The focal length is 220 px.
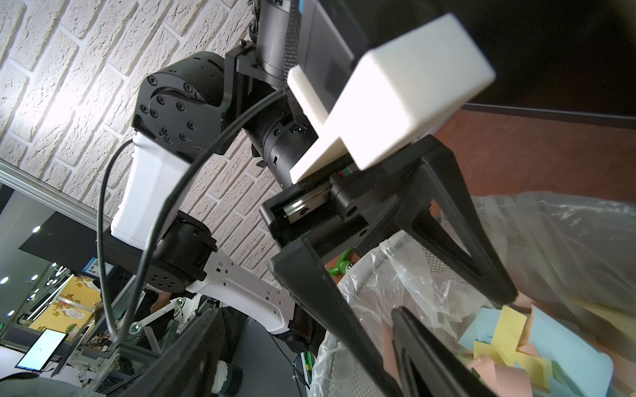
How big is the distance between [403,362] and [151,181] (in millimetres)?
257

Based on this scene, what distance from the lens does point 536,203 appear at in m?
0.14

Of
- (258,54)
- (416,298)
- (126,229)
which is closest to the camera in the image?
(258,54)

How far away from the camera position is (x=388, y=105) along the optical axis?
0.189 feet

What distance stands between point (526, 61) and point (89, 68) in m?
0.83

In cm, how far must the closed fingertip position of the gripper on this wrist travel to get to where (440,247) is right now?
9.6

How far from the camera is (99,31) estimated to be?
513 mm

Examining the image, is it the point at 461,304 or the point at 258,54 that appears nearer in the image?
the point at 258,54

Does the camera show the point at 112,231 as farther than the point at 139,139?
Yes

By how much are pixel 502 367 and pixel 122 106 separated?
820mm

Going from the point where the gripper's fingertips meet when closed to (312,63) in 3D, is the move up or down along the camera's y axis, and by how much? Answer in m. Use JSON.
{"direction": "up", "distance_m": 0.095}

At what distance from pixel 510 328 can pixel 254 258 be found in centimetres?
77.6

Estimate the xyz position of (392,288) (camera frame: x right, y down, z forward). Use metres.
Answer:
(0.072, 0.074, 0.191)

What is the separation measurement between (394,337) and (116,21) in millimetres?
762

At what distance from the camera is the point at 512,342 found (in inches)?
7.49

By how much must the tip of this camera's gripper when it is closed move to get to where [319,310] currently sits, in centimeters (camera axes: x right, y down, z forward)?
(0.5, -0.1, 0.9)

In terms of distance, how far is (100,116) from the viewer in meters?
0.58

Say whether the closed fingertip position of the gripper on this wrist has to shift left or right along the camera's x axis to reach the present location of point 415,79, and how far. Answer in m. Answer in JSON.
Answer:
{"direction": "right", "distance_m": 0.027}

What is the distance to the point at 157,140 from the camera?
0.663 ft

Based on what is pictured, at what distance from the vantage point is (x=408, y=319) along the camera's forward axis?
8.2 centimetres

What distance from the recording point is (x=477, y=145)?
0.49 m

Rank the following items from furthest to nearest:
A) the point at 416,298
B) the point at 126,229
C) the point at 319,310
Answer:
the point at 126,229 > the point at 416,298 > the point at 319,310

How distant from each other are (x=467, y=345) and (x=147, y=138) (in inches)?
13.67

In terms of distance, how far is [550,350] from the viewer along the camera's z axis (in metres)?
0.17

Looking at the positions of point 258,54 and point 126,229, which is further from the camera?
point 126,229

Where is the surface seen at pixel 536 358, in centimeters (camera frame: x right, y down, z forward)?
(18.1, 12.0, 17.6)

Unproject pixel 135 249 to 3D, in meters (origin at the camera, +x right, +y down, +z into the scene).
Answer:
(-0.232, 0.069, 0.301)
